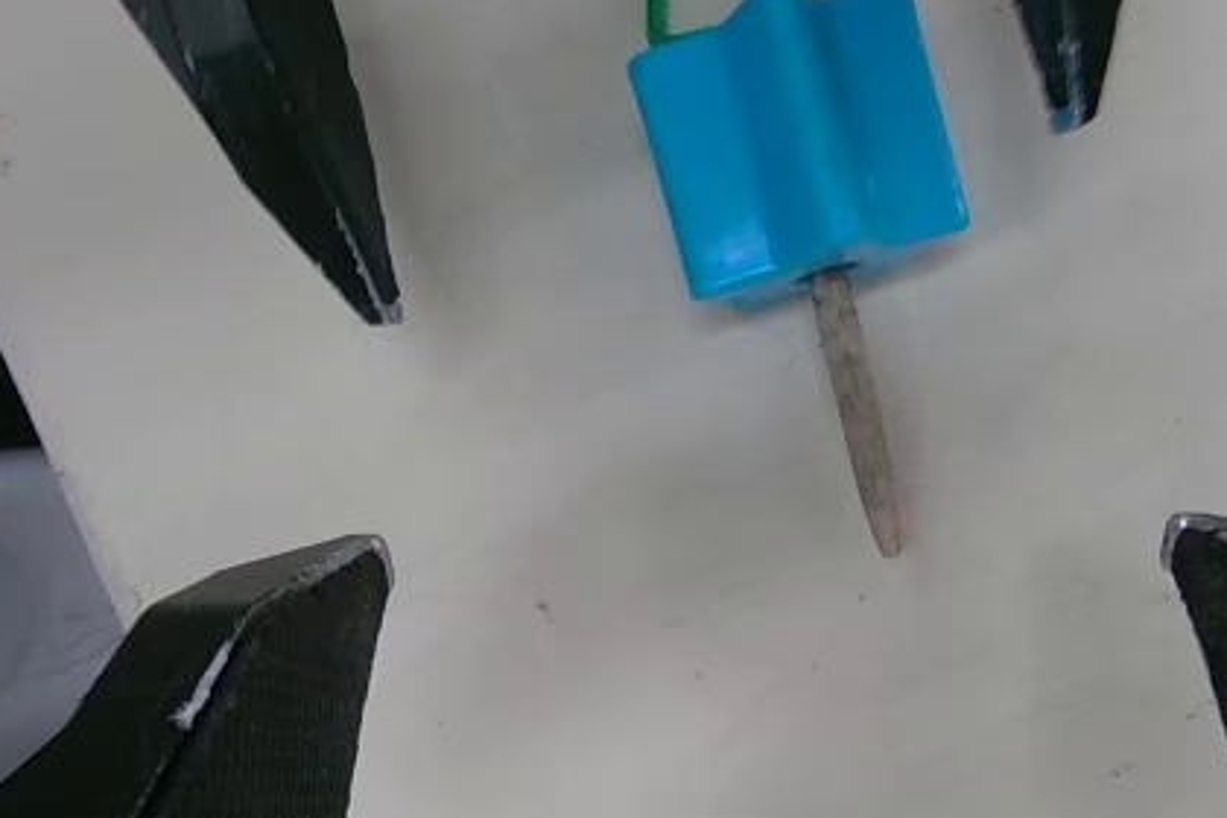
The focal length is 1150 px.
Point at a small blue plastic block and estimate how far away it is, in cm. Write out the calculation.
Position in the image: (793, 115)
Opposite edges: (658, 168), (935, 97)
Span in the image = sqrt((935 - 658)**2 + (168 - 97)**2) = 286 px
True span ~ 3.2 cm
Depth = focal length * true span / span in the image = 1150 * 3.2 / 286 = 12.9 cm
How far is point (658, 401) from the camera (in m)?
0.143
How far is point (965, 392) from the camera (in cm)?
14.1
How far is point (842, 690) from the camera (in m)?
0.141
